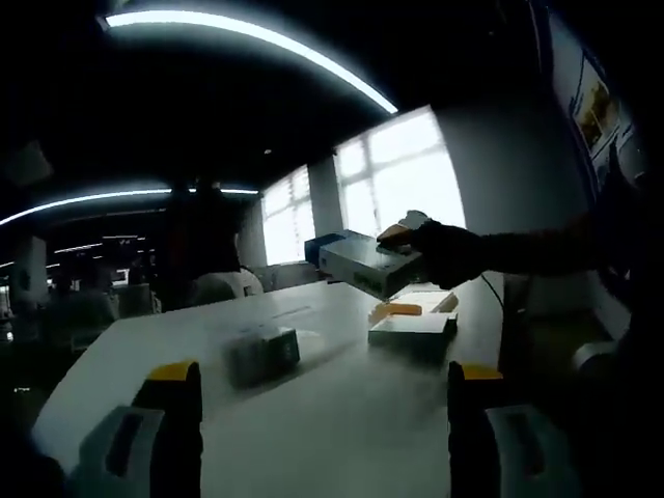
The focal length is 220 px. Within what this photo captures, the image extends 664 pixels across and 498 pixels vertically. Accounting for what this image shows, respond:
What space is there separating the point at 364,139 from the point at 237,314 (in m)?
3.19

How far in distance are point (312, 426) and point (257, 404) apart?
0.254 feet

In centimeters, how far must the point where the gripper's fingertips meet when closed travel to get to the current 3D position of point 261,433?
12.8

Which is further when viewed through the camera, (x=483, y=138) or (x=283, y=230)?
(x=283, y=230)

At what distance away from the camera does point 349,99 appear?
96.94 inches

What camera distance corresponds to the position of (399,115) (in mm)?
2428

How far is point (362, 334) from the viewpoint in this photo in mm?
404

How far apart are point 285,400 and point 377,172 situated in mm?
3136

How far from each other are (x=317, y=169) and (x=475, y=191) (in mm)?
2705

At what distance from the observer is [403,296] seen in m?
0.59

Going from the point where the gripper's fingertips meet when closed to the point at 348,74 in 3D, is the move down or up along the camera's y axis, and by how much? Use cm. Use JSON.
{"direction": "up", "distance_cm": 181.1}

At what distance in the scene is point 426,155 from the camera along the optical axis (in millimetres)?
2312

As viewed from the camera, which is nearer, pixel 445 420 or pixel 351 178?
pixel 445 420

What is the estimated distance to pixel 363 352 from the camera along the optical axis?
0.32m

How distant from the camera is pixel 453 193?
215.4 centimetres

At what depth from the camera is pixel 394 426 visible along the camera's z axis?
14.5 centimetres

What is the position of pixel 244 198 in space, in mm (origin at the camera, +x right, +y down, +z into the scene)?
(-2144, -1617, 5126)

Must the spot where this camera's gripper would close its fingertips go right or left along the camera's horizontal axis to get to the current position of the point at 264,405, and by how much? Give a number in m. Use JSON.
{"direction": "left", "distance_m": 0.070}

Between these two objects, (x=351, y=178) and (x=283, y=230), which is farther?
(x=283, y=230)

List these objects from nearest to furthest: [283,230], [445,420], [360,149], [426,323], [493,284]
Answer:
[445,420]
[426,323]
[493,284]
[360,149]
[283,230]

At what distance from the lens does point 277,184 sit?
4.69 metres

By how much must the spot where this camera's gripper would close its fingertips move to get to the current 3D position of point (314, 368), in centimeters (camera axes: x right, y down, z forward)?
(-1.7, 10.1, 16.1)

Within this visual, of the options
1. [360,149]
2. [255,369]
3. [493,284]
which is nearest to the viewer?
[255,369]

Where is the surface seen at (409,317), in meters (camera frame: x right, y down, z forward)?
(0.147, 0.102, 0.373)

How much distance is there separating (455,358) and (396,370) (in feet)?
0.27

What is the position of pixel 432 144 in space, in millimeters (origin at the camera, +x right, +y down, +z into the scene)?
(1288, -1465, 2226)

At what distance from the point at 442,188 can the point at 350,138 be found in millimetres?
1731
